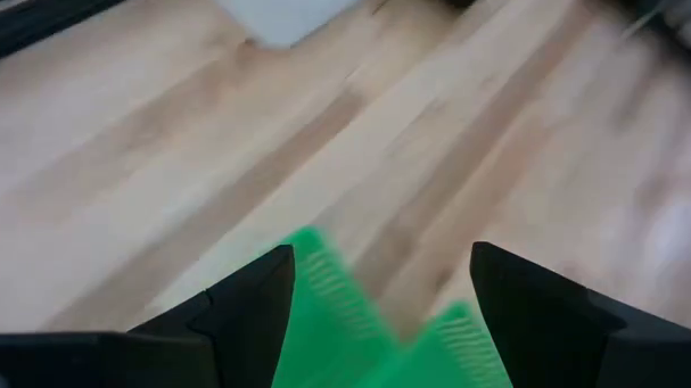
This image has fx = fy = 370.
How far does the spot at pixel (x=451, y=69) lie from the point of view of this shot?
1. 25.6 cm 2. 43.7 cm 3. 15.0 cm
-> 2. 43.7 cm
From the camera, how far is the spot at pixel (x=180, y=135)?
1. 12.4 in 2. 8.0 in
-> 1. 12.4 in
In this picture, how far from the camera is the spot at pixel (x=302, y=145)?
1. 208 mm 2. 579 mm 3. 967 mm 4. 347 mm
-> 4. 347 mm
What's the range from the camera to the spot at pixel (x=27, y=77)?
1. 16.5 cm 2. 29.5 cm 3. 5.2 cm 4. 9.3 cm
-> 2. 29.5 cm
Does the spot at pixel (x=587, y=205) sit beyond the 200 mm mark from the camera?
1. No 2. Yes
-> 2. Yes
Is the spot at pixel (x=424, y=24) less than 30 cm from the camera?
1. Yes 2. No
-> 2. No
